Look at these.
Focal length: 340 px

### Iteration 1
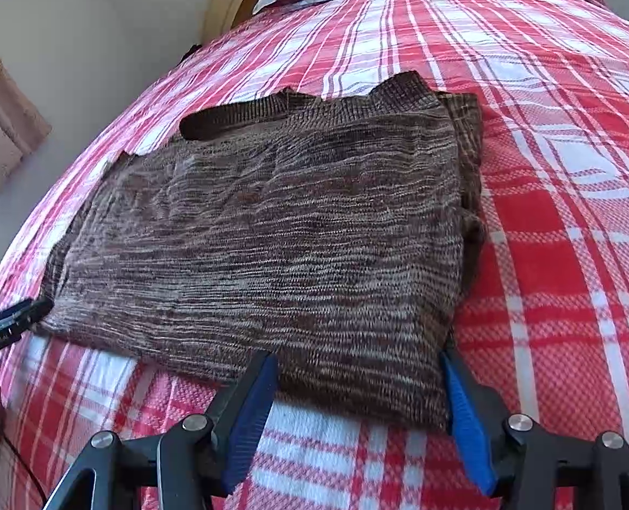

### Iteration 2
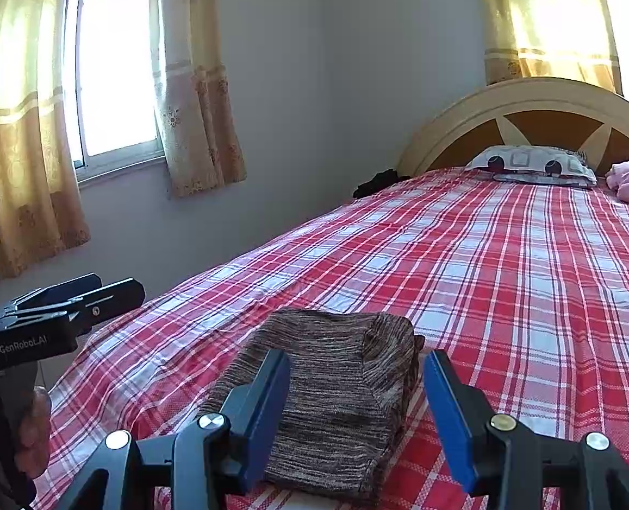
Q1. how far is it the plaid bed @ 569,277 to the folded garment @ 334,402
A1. 0.493 m

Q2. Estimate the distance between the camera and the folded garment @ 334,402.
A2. 0.300 m

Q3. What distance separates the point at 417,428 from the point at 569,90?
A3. 1.776 m

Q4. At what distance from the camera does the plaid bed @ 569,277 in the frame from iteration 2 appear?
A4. 0.484 m

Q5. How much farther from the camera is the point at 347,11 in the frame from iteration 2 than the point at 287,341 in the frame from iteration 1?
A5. 1.708 m

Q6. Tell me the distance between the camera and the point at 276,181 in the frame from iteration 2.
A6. 1.911 m

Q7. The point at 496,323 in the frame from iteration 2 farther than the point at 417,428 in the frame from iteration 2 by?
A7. 0.126 m

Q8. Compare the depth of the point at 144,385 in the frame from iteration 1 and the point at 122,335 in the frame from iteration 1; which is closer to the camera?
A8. the point at 144,385 in the frame from iteration 1

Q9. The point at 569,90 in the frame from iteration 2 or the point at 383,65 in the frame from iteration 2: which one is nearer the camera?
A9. the point at 569,90 in the frame from iteration 2

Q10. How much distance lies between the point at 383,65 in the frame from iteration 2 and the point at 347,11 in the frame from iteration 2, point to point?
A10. 0.507 m

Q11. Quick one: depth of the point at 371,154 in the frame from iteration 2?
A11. 2.147 m

